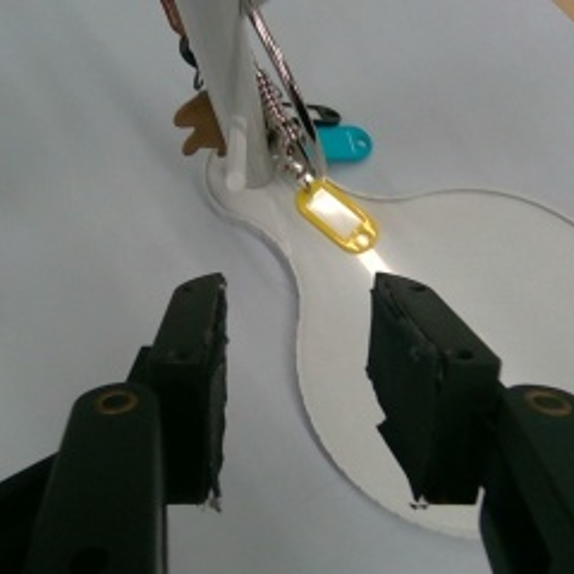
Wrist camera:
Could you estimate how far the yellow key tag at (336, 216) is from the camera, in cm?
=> It's roughly 28.0 cm from the lens.
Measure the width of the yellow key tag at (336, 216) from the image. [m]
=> Close to 0.024 m.
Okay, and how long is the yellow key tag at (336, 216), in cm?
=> About 4.9 cm, I think.
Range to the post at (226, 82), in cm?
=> Estimated at 19.0 cm.
